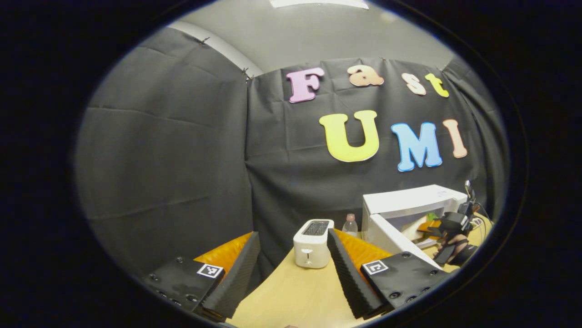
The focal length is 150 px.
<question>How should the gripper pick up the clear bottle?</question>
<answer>Close the fingers gently around its sides and keep it upright, so it isn't crushed or tipped over.</answer>
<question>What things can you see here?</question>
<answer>There are colourful letters on a black curtain, a white toaster-like appliance, a bottle, a white box-like object, a wooden-looking table and two gripper fingers.</answer>
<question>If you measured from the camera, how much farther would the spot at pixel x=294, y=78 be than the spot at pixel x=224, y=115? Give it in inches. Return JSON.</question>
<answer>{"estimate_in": 7.0}</answer>
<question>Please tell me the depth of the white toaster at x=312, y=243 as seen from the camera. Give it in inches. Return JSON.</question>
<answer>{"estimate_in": 17.1}</answer>
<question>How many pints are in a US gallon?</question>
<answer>There are eight pints in a US gallon.</answer>
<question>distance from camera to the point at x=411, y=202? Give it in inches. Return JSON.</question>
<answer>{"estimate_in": 15.1}</answer>
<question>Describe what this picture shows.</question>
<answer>A fisheye view from a gripper shows a light wooden-looking table with a white appliance and other items on it, in front of black curtains decorated with colourful letters.</answer>
